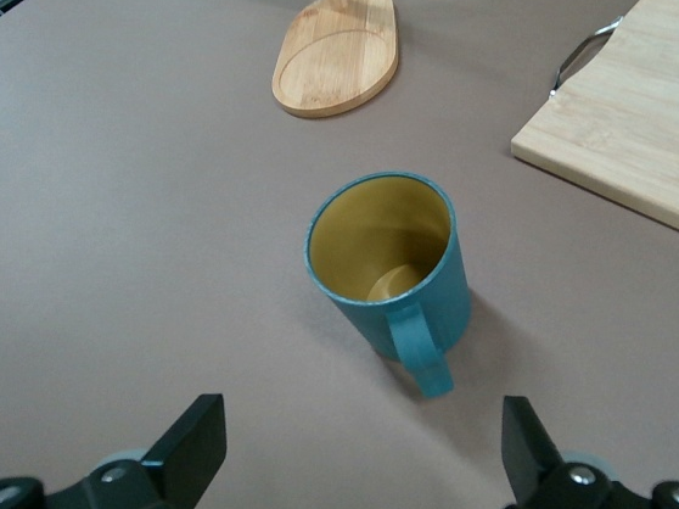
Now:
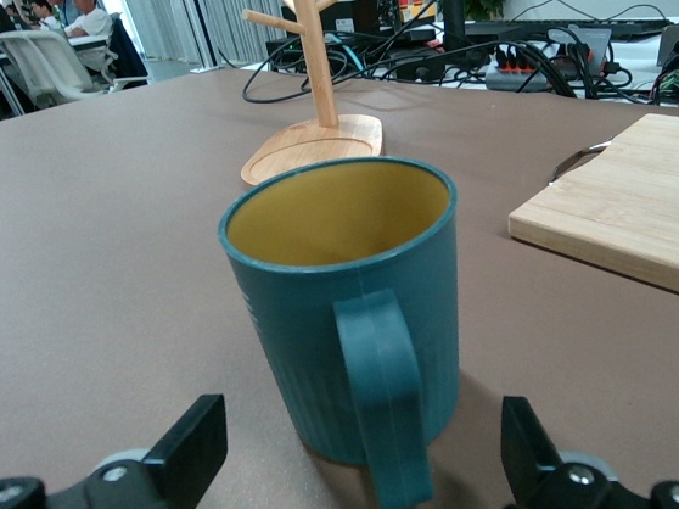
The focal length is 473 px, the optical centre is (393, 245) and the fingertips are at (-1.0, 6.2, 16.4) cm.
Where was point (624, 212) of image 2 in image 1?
[609, 134]
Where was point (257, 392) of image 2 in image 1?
[333, 314]
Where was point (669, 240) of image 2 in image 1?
[639, 167]
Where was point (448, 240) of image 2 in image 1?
[452, 262]
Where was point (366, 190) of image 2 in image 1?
[392, 203]
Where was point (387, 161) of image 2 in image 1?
[402, 177]
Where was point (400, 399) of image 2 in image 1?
[429, 365]
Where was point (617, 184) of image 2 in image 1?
[610, 95]
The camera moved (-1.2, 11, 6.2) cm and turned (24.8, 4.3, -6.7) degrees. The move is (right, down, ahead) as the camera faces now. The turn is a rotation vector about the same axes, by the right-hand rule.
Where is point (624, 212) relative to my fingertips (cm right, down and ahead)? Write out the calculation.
In image 1: (609, 134)
Lens distortion: small
Corrected for the turn = (609, 134) rotated by (-24.8, -4.3, 6.7) degrees = (567, 365)
Parallax in y = 365 - 212 = 153 px
Pixels from centre = 365 - 245 = 120 px
Depth = (focal length * move down - pixels from centre * move ahead) / parallax = (473 * 11 - 120 * 6.2) / 153 = (5203 - 744) / 153 = 4459 / 153 = 29.1 cm
Right of the camera = (x - centre x) * depth / focal length = (624 - 393) * 29.1 / 473 = 14.2 cm
Down from the camera = (y - centre y) * depth / focal length = (212 - 245) * 29.1 / 473 = -2.0 cm
From the fingertips = (right, down, depth) - fingertips = (14.2, -2.0, 29.1) - (-1.0, 6.2, 16.4) = (15.2, -8.2, 12.7) cm
If I closed now, would that point be between the fingertips? no
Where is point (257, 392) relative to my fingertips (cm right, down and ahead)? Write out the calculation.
In image 1: (333, 314)
Lens distortion: small
Corrected for the turn = (333, 314) rotated by (-24.8, -4.3, 6.7) degrees = (259, 544)
Parallax in y = 544 - 392 = 152 px
Pixels from centre = 544 - 245 = 299 px
Depth = (focal length * move down - pixels from centre * move ahead) / parallax = (473 * 11 - 299 * 6.2) / 152 = (5203 - 1853.8) / 152 = 3349.2 / 152 = 22.0 cm
Right of the camera = (x - centre x) * depth / focal length = (257 - 393) * 22.0 / 473 = -6.3 cm
Down from the camera = (y - centre y) * depth / focal length = (392 - 245) * 22.0 / 473 = 6.8 cm
From the fingertips = (right, down, depth) - fingertips = (-6.3, 6.8, 22.0) - (-1.0, 6.2, 16.4) = (-5.3, 0.6, 5.6) cm
If I closed now, would that point be between the fingertips? no
